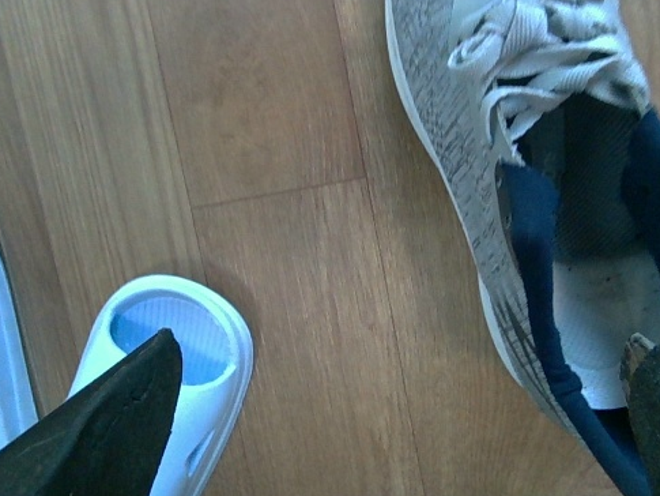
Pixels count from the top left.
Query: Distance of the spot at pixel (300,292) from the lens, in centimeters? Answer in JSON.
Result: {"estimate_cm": 30.9}
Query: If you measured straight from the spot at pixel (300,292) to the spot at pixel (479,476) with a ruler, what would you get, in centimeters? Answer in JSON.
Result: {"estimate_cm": 14.3}
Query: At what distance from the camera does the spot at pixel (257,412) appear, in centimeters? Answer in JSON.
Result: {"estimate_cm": 33.0}
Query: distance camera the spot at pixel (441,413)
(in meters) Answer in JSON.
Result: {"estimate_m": 0.300}
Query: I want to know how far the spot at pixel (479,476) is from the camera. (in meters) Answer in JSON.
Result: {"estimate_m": 0.300}
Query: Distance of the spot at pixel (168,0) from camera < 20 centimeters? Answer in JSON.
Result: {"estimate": false}
